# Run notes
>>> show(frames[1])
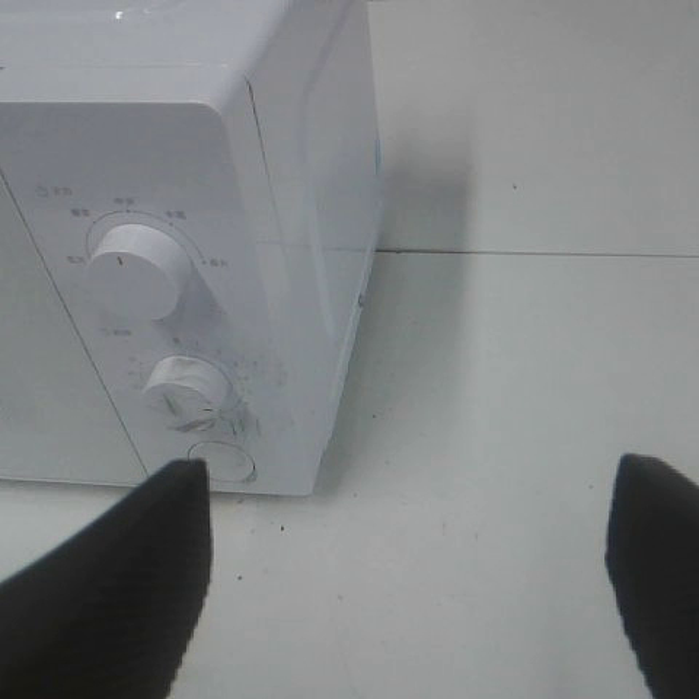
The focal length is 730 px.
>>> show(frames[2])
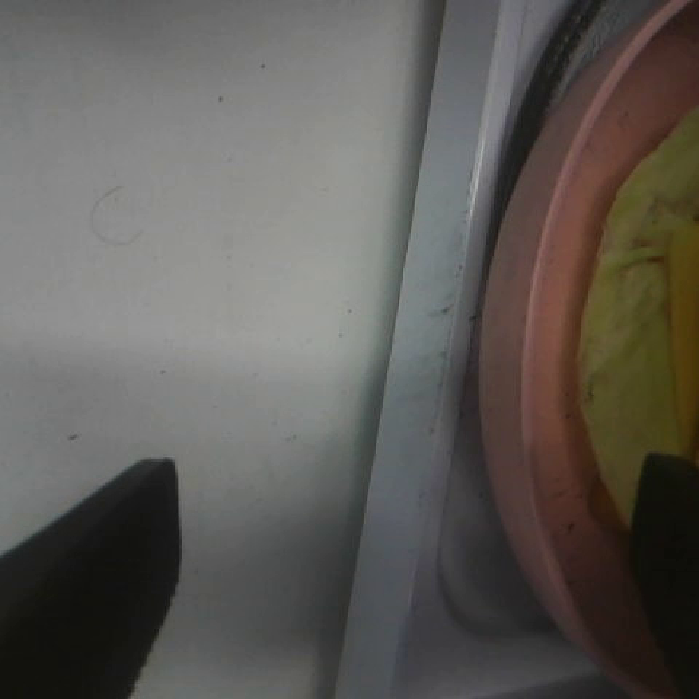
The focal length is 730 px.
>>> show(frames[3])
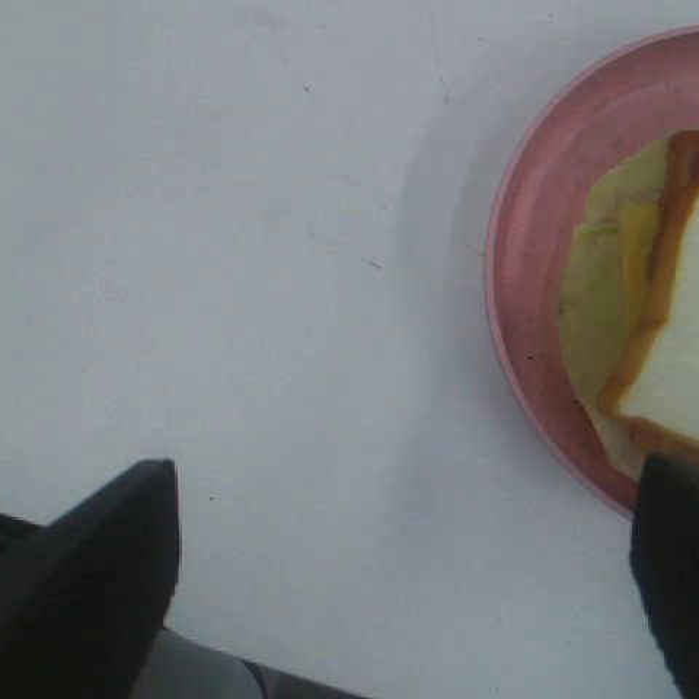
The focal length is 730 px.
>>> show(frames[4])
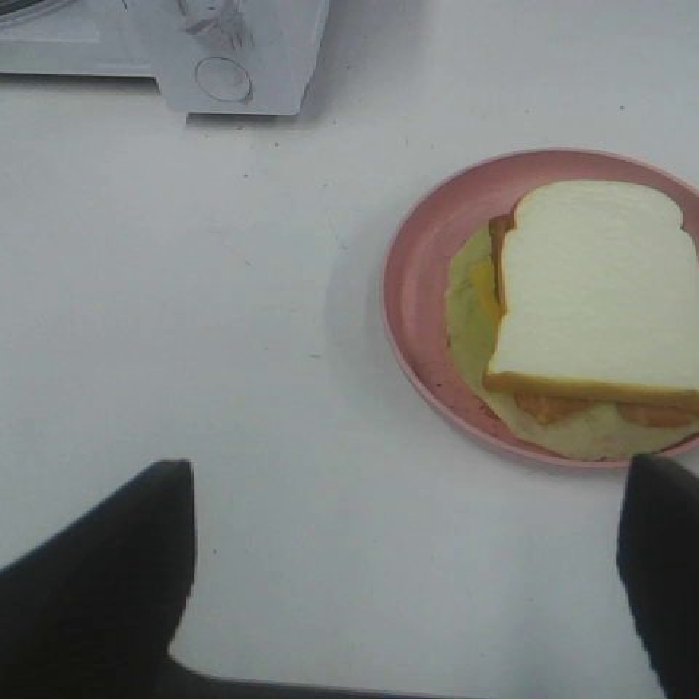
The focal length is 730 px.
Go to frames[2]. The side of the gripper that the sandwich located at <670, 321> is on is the right.
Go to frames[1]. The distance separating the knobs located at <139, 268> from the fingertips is twenty centimetres.
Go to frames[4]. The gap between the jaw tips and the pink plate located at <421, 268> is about thirty-two centimetres.
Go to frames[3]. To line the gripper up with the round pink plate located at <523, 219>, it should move five centimetres to the right and zero centimetres up.
